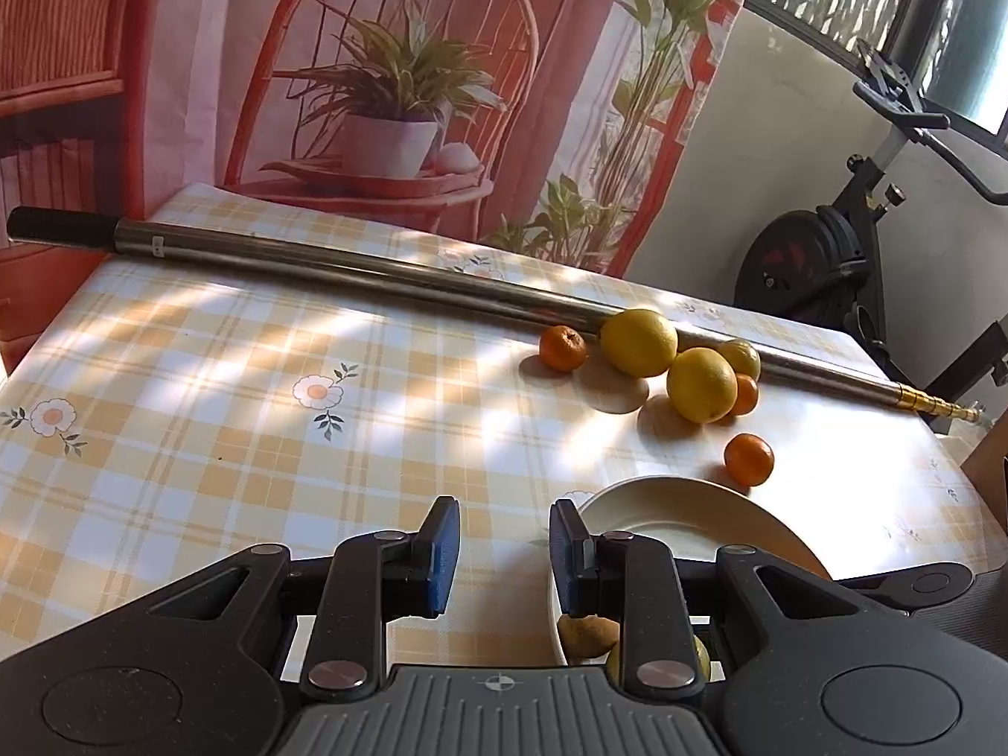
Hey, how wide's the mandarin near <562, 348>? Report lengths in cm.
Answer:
3.7 cm
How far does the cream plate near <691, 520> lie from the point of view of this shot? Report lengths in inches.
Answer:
12.4 in
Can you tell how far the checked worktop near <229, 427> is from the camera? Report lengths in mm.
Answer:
281 mm
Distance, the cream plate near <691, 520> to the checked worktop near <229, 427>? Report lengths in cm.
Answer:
27.3 cm
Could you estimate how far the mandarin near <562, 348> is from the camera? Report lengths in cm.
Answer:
40.3 cm
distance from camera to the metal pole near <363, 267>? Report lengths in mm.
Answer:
411 mm
